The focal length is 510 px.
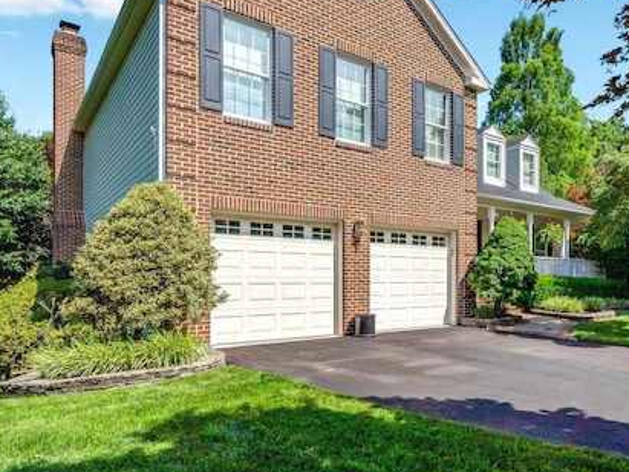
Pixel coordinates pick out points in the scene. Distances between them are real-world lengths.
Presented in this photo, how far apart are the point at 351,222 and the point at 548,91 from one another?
80.5ft

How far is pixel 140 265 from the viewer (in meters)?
7.30

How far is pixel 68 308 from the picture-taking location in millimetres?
7374

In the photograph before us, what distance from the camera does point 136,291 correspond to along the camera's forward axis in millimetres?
7223

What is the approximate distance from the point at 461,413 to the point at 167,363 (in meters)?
3.93

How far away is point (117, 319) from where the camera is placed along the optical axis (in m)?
7.25

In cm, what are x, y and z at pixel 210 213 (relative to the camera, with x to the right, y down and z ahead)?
(-170, -39, 889)

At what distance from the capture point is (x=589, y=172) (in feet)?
87.0

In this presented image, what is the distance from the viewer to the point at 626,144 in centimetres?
1105

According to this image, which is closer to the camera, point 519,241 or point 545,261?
point 519,241

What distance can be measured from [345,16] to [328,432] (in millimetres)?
8556

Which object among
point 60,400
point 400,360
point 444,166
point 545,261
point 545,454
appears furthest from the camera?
point 545,261

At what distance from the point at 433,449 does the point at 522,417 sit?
1.52 m

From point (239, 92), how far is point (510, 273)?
25.0 feet

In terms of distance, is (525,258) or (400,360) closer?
(400,360)

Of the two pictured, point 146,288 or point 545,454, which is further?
point 146,288

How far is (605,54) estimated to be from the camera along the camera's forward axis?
3.96 m

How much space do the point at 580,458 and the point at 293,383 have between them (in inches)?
136

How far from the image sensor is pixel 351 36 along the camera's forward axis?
10.5 metres

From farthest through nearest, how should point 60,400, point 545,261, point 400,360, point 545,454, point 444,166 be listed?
point 545,261 → point 444,166 → point 400,360 → point 60,400 → point 545,454

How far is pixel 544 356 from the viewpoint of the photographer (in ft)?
27.8

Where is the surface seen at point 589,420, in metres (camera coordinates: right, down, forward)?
(2.78, 1.86, 5.00)

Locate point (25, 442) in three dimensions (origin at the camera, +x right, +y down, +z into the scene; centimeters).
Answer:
(-246, 176, 491)
